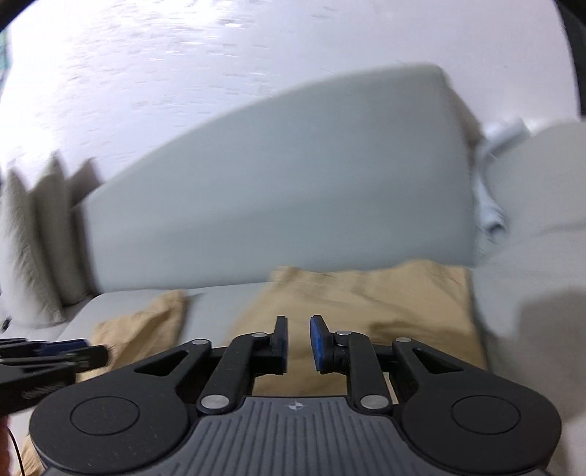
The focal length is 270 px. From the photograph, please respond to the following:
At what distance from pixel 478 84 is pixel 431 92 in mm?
157

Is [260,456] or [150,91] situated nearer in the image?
[260,456]

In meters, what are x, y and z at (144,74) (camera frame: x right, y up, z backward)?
(-0.325, 0.391, -0.434)

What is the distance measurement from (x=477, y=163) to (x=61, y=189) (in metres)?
0.928

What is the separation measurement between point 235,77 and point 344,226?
32.9cm

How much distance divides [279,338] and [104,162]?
2.495 ft

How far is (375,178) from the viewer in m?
0.320

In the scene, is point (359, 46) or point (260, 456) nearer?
point (260, 456)

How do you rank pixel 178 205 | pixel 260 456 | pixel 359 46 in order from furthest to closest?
pixel 178 205
pixel 359 46
pixel 260 456

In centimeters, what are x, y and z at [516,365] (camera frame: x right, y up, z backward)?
(16.0, -8.0, -14.0)

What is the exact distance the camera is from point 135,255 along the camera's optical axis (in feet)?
1.726

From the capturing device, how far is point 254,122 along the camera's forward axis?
34.3 centimetres

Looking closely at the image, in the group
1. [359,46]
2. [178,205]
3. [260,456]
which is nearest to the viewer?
[260,456]

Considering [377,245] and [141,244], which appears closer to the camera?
[377,245]

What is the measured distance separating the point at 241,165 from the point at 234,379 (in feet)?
1.154

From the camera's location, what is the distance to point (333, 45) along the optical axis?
1.118ft

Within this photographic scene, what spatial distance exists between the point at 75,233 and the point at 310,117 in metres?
0.699

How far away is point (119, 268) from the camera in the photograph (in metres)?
0.565

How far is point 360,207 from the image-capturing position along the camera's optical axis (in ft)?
1.119

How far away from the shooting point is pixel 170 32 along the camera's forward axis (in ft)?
1.198

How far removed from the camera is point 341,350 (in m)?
0.092

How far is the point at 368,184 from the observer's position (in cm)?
32.6

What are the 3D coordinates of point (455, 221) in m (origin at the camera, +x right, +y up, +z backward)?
(0.200, 0.042, -0.304)
